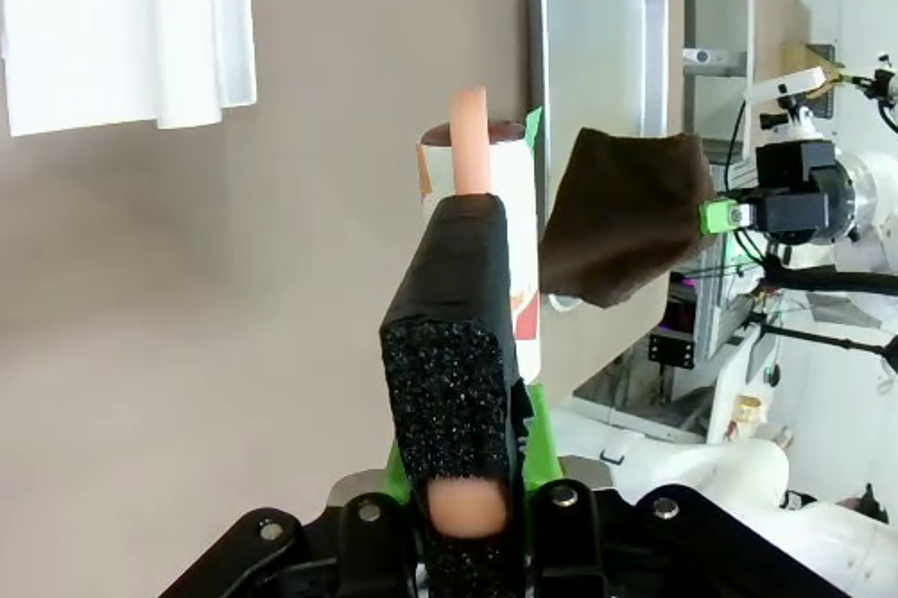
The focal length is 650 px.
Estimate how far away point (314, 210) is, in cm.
40.4
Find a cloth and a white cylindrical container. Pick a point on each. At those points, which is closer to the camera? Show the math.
Cloth: pixel (622, 224), depth: about 44.7 cm
White cylindrical container: pixel (511, 160), depth: about 18.6 cm
Compare the depths: 18.6 < 44.7
Closer to the camera: white cylindrical container
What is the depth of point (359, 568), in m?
0.093
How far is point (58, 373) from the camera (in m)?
0.287
